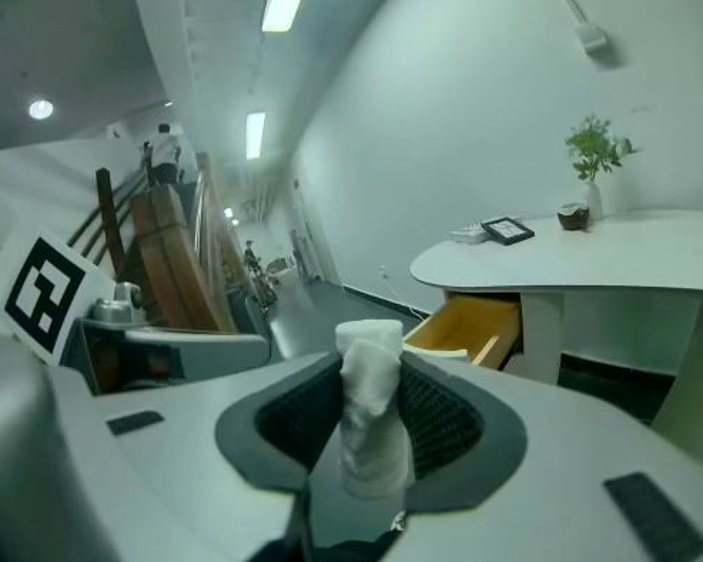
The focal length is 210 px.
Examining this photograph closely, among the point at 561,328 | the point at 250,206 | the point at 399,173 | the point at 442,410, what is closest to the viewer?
the point at 442,410

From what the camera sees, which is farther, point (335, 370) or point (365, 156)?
point (365, 156)

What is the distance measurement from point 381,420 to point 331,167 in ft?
7.390

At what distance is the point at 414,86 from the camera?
82.6 centimetres

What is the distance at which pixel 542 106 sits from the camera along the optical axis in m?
0.434

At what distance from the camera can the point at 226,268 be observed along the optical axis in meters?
2.354

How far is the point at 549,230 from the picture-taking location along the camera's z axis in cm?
50.9

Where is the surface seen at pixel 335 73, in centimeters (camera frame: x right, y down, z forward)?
(-16.9, -165.0, 126.6)

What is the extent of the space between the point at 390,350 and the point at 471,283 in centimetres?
42.9

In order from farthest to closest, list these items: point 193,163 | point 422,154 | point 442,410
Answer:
point 193,163, point 422,154, point 442,410

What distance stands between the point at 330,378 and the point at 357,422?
2.8cm

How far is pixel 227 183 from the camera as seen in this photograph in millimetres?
3381

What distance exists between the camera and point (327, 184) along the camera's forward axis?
222.8 centimetres

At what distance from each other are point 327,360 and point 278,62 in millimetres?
2444

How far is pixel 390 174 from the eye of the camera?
1.317m

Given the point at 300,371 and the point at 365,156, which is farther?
the point at 365,156

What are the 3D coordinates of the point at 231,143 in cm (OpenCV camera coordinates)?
(-164.3, -175.9, 233.9)

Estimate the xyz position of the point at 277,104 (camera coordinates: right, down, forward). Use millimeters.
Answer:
(-919, -1999, 1961)

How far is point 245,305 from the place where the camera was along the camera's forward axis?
6.321ft

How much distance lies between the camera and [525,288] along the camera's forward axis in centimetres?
34.8

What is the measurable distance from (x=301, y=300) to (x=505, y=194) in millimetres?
3010

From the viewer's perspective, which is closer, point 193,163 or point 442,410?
point 442,410

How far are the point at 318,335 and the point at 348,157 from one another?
1.670m
